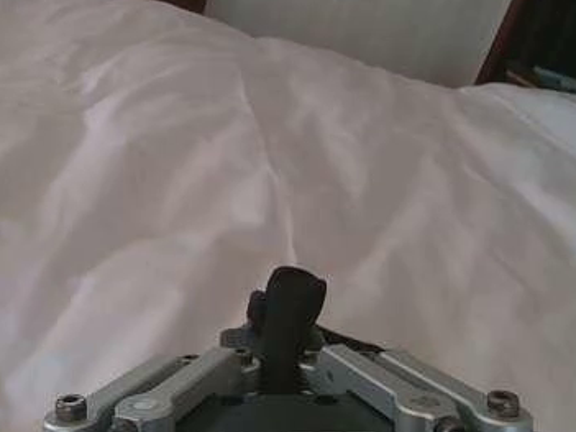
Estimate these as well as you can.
How far is it from the surface at (501, 58) over to the surface at (112, 291)?
339.8 cm
Estimate depth: the surface at (128, 78).
76.2 cm
From this vantage point, how far off is the surface at (112, 291)?
39.4 cm
How far away from the viewer does the surface at (299, 89) sit?
97.7 cm
how far apart the surface at (304, 17) and the surface at (299, 89)
244.0 cm
